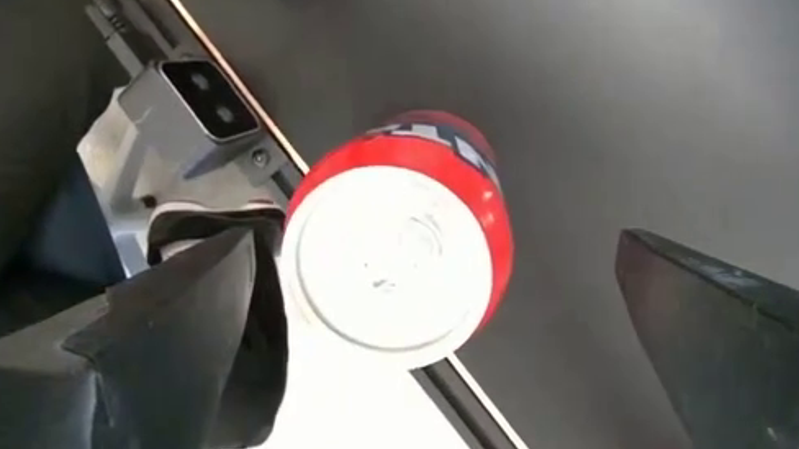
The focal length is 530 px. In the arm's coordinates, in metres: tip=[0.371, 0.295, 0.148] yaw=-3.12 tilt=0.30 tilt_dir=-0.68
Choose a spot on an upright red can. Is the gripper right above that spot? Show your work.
Upright red can: pixel (403, 249)
Where the gripper would land: (448, 229)
Gap right in the image ≈ -0.010 m
Gap up in the image ≈ -0.006 m
Image right, in the arm's axes = (cos(yaw), sin(yaw)) = (cos(-3.12), sin(-3.12)) = (-1.000, -0.022)
Image up, in the arm's axes = (-sin(yaw), cos(yaw)) = (0.022, -1.000)
Move = gap right × image right + gap up × image up = -0.010 × (-1.000, -0.022) + (-0.006) × (0.022, -1.000) = (0.010, 0.006) m
Goal = tip + move = (0.371, 0.295) + (0.010, 0.006) = (0.381, 0.301) m
Length of the move = √(0.010² + 0.006²) = 0.012 m
Lined up (within 0.02 m)? 0.012 < 0.02, so yes
